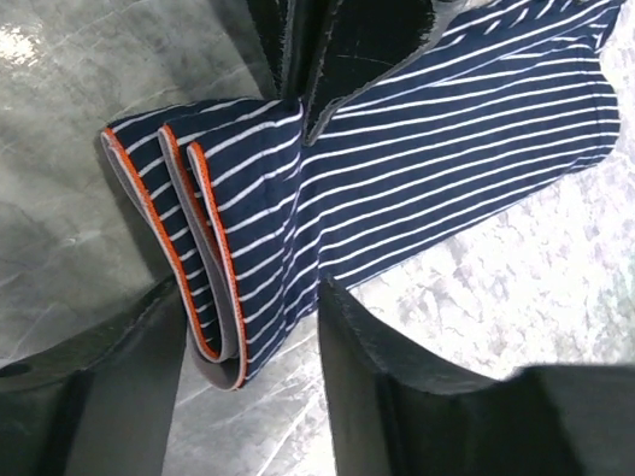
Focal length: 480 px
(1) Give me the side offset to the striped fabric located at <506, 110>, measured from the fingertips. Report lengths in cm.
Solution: 11 centimeters right
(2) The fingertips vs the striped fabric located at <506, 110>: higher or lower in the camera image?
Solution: lower
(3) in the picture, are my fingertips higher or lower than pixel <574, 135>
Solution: lower
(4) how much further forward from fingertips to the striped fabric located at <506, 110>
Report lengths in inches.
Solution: 4 inches
